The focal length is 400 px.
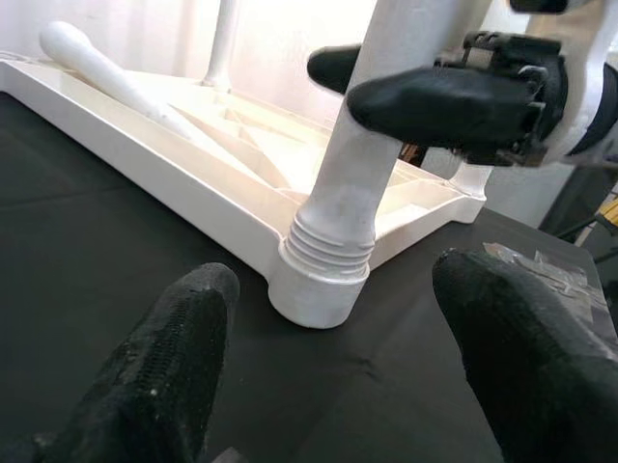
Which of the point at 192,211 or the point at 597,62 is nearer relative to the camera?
the point at 597,62

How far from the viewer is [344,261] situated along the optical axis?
0.191m

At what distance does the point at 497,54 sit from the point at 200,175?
20.6cm

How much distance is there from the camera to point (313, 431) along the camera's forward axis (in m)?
0.159

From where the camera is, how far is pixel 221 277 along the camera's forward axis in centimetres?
9.5

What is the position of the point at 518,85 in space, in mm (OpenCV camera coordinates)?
(78, -55, 147)

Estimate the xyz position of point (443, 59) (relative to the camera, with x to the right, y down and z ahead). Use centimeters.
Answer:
(5.8, -7.6, 17.3)

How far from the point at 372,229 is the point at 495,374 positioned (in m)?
0.126

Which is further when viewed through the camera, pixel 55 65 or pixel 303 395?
pixel 55 65

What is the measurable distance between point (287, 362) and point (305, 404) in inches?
0.97

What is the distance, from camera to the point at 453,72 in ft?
0.453

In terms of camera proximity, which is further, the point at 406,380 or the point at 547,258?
the point at 547,258

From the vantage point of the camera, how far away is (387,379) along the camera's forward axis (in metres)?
0.198

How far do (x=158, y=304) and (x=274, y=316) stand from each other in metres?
0.142

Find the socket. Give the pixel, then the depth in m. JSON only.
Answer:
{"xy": [324, 281], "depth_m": 0.192}

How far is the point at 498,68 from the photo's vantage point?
0.160m

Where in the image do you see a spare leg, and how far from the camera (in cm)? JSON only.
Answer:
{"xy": [106, 72], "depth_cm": 38.9}

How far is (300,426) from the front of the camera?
0.522 ft

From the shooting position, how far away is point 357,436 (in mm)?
162
